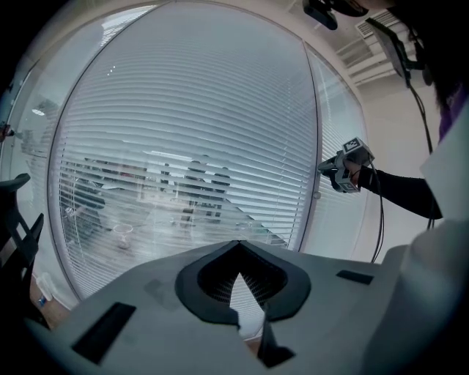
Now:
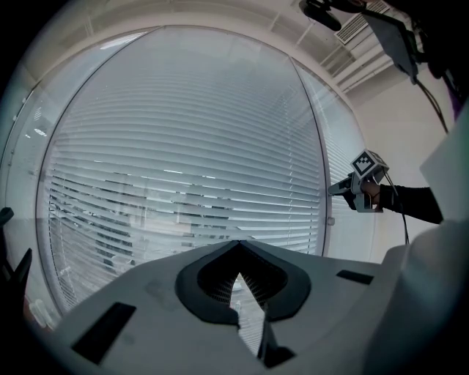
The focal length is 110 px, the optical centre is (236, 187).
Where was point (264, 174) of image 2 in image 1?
[261, 151]
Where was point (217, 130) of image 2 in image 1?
[222, 109]
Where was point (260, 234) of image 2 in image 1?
[251, 204]
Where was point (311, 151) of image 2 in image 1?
[308, 136]
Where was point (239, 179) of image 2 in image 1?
[239, 152]
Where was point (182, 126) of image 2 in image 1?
[192, 103]
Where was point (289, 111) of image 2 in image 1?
[292, 97]
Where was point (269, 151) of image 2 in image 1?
[267, 131]
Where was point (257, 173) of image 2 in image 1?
[254, 149]
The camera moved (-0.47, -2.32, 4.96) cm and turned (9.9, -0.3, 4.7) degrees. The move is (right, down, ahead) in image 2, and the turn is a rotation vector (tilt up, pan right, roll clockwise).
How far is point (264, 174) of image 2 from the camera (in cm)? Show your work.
In image 1: (261, 151)
Lens distortion: small
With the camera's turn undone = (261, 151) rotated by (-9.9, 0.3, -4.7) degrees = (258, 169)
Shift in x = 258 − 264 = -6 px, too small to triangulate
Estimated depth ≈ 27.3 cm
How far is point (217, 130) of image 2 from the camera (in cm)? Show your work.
In image 1: (222, 109)
Lens distortion: too large to triangulate
Estimated depth ≈ 24.9 cm
